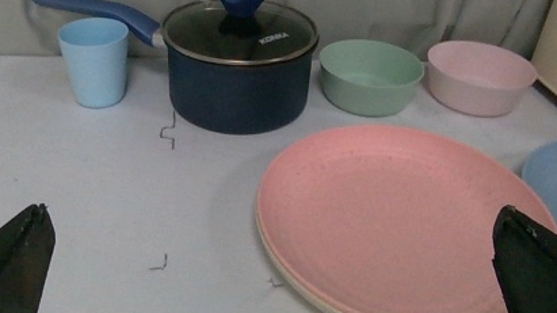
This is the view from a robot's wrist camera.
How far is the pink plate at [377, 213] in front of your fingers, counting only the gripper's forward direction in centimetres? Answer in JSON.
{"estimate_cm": 26.8}
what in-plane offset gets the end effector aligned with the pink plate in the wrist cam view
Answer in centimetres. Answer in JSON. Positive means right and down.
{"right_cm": 13.1, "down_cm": 24.5}
